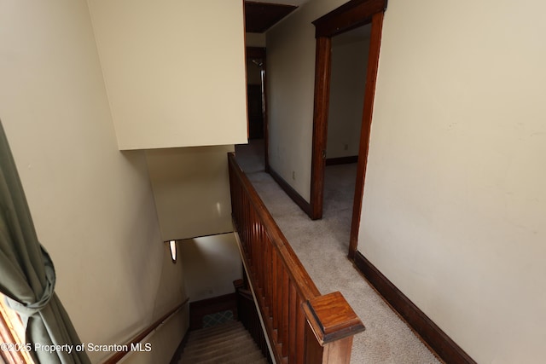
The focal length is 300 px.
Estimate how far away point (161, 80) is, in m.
1.710
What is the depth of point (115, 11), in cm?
157.8
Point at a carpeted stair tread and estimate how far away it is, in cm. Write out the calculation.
Location: (222, 343)
Opposite edges: (184, 352), (251, 338)
Size in pixels = √((251 − 184)² + (352 − 338)²) = 68 px
Real size ≈ 67.2 cm
Distance from the camera = focal length × real size / size in pixels = 300 × 67.2 / 68 = 296.5 cm
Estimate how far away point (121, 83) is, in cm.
167.5
